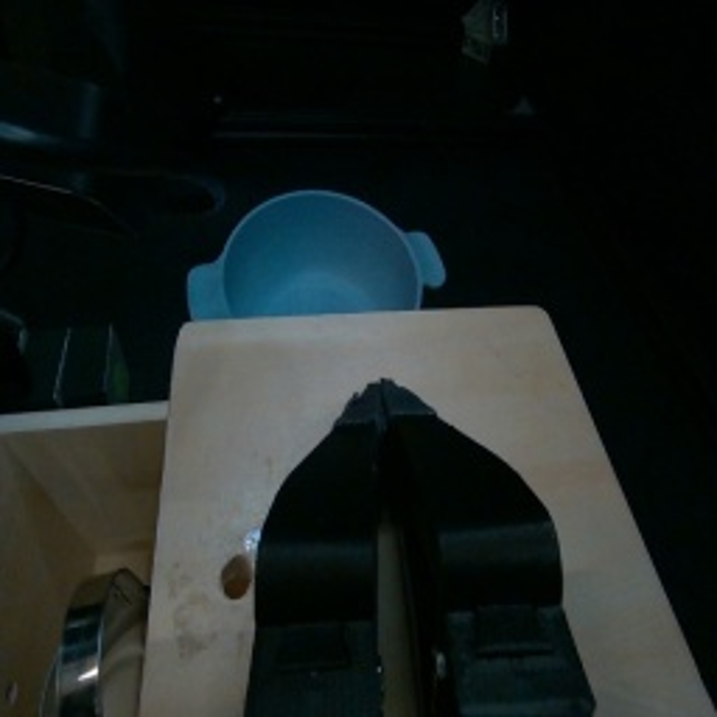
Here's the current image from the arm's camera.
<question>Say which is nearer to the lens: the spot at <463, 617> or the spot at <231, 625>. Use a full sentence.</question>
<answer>Depth-wise, of the spot at <463, 617> and the spot at <231, 625>, the nearer is the spot at <463, 617>.</answer>
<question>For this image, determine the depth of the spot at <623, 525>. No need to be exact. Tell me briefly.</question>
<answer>The depth at the spot at <623, 525> is 6 in.</answer>
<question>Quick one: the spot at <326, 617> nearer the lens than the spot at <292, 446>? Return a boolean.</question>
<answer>True</answer>
